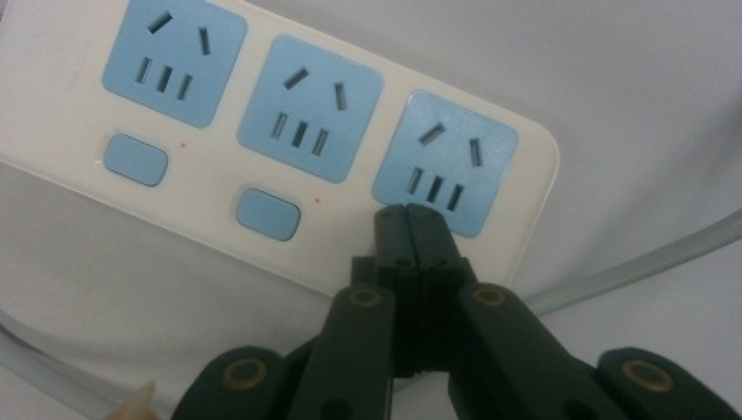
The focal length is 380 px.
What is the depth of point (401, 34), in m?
0.136
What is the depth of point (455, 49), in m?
0.136
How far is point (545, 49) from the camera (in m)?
0.136
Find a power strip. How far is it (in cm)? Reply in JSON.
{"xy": [289, 149], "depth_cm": 10.8}
